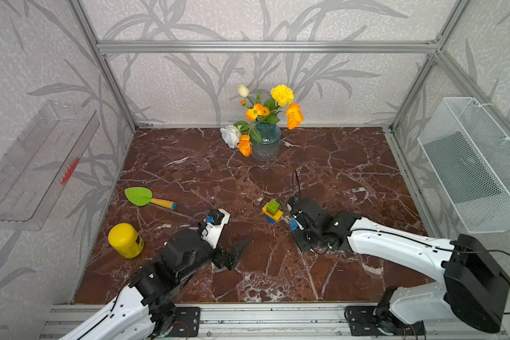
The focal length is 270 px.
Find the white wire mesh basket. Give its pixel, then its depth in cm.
(496, 199), 61.9 cm
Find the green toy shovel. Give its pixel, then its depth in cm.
(138, 196), 100.4 cm
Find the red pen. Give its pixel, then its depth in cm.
(68, 172), 68.2 cm
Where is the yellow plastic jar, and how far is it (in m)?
(123, 237), 0.799 m
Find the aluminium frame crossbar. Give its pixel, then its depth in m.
(100, 48), 0.950 m
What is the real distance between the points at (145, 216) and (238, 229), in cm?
32.9
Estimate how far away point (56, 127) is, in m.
0.80
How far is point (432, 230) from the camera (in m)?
0.95
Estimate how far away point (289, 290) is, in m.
0.81
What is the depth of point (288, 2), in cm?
87.2
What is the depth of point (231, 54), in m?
1.01
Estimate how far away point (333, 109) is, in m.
1.22
